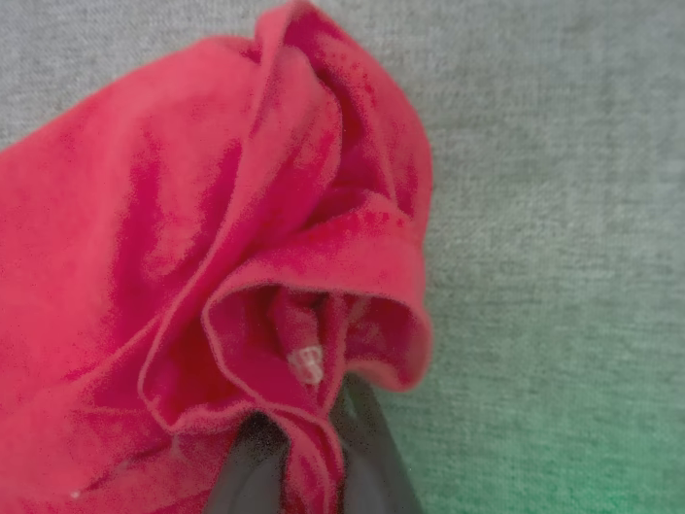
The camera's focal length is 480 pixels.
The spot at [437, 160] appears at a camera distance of 3.6 inches.
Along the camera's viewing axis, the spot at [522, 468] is 3.4 inches out.
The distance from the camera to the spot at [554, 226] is 3.4 inches.
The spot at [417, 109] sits 3.7 inches from the camera.
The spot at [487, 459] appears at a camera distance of 3.4 inches.
